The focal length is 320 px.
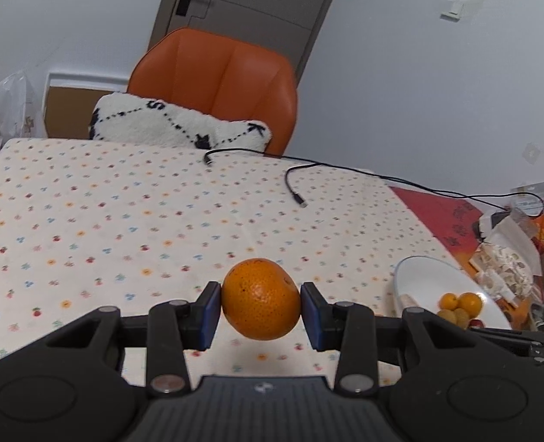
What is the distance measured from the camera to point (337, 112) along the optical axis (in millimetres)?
1487

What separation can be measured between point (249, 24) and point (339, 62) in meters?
0.513

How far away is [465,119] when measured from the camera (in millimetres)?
919

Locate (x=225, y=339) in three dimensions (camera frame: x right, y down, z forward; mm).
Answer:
(-37, 95, 243)

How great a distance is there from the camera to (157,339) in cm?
7.9

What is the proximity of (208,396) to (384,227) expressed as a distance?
0.489 metres

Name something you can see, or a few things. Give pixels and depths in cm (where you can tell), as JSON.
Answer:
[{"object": "orange chair", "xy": [218, 84], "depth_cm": 86.0}, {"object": "black cable", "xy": [299, 199]}, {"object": "white cushion", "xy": [175, 130], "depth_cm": 75.4}]

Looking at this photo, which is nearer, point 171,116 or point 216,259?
point 216,259

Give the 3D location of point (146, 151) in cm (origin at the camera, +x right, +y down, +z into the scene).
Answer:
(-18.3, -10.1, 43.7)

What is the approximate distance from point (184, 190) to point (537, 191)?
0.879m

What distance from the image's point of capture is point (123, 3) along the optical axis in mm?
1133

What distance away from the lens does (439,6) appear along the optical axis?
3.075ft

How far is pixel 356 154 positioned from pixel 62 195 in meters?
1.277

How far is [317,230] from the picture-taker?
42.4 centimetres

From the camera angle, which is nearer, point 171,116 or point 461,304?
point 461,304

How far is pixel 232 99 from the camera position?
86.7 cm

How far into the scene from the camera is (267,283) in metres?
0.142

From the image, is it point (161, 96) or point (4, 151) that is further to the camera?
point (161, 96)
